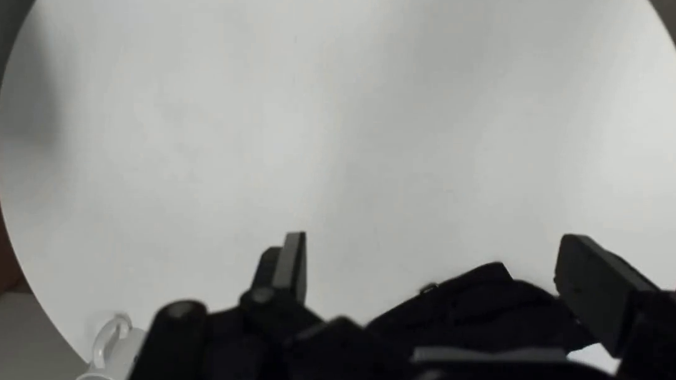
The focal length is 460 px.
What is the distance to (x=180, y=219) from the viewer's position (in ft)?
2.13

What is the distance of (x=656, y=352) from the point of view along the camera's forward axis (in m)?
0.09

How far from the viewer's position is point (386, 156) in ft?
1.88

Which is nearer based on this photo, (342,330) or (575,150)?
(342,330)

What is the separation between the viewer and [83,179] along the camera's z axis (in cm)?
64.7

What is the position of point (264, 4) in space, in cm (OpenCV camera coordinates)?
(-8.3, -21.0, 52.6)

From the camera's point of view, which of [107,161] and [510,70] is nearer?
[510,70]

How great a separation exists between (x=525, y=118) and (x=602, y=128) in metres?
0.09

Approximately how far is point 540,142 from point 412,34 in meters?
0.20

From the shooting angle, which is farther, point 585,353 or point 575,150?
point 585,353

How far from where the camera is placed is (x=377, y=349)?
90 millimetres

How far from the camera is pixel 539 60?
0.51 metres

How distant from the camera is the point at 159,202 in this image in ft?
2.11

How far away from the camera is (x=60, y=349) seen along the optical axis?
1311mm

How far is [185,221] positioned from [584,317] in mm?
586

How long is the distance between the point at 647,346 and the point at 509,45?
47.4 cm

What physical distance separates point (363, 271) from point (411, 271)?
0.219 feet

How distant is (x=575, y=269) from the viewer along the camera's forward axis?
147mm

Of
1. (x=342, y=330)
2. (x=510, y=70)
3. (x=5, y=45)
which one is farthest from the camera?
(x=5, y=45)

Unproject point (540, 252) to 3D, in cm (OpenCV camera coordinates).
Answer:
(26.5, 8.2, 59.3)

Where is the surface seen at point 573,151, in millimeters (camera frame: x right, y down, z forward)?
(278, -45, 537)

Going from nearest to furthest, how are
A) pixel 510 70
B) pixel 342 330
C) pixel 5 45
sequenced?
pixel 342 330 → pixel 510 70 → pixel 5 45

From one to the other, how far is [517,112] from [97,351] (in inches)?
25.67
